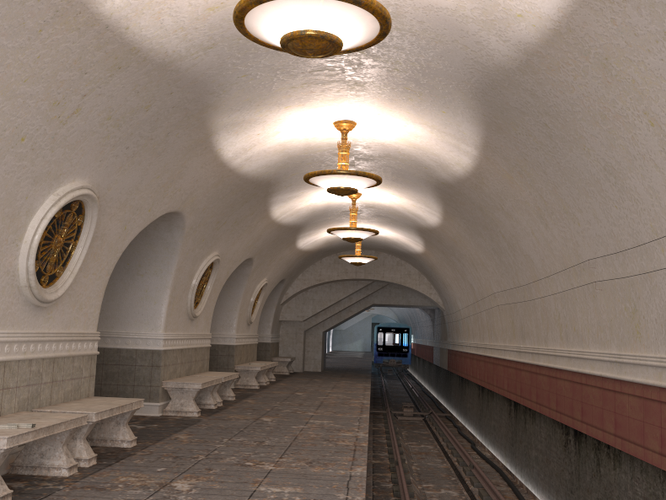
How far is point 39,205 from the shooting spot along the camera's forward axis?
6.48 m

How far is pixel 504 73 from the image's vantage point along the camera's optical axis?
6.49m

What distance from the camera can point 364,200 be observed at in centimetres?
1506

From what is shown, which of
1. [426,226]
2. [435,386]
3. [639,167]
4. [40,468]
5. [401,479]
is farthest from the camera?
[435,386]

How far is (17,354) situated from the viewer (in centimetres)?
665

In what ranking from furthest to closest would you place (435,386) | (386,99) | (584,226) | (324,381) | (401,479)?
(435,386), (324,381), (401,479), (386,99), (584,226)

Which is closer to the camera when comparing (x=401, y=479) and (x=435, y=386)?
(x=401, y=479)

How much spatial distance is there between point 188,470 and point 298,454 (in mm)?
1488

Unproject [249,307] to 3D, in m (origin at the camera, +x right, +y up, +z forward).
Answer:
(-2.04, -1.41, 18.36)

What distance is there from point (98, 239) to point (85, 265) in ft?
1.02

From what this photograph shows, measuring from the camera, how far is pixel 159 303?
11.3 meters

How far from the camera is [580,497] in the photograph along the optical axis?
8.98 meters

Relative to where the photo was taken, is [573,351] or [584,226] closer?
[584,226]

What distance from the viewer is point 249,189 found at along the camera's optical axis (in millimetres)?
11632

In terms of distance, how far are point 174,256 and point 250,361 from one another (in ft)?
29.1

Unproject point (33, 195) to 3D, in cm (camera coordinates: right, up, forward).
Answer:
(-254, 46, 631)

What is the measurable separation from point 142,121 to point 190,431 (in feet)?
14.2

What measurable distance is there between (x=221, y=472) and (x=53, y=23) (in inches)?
163

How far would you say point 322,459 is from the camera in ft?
25.9

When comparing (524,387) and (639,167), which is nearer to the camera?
(639,167)

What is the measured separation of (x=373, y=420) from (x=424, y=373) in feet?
51.7

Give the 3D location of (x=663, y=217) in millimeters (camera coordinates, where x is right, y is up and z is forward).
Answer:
(2537, 253, 5758)

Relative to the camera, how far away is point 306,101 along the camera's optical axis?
8.65 m
